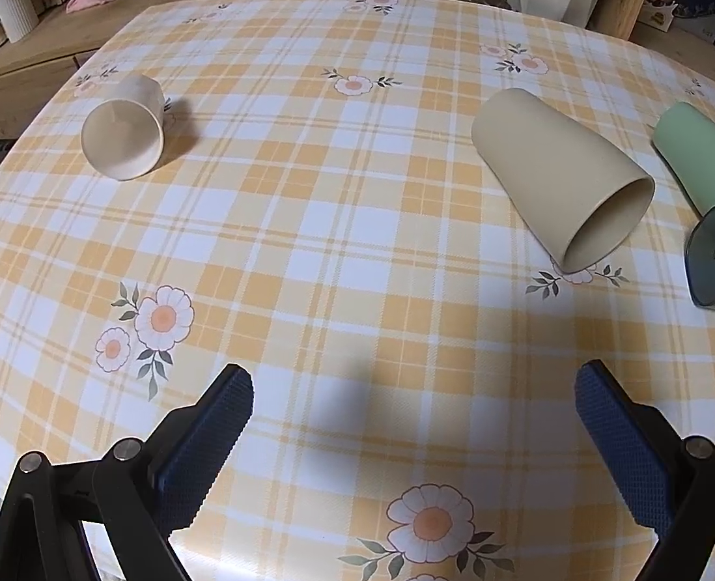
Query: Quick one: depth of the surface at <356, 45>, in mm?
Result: 332 mm.
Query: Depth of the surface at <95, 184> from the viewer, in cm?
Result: 26.3 cm.
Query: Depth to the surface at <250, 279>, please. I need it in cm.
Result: 21.9 cm.
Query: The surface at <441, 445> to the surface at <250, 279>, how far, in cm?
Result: 13.3 cm.
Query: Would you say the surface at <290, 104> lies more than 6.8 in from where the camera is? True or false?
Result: True.
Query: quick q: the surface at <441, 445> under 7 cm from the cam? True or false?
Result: False.
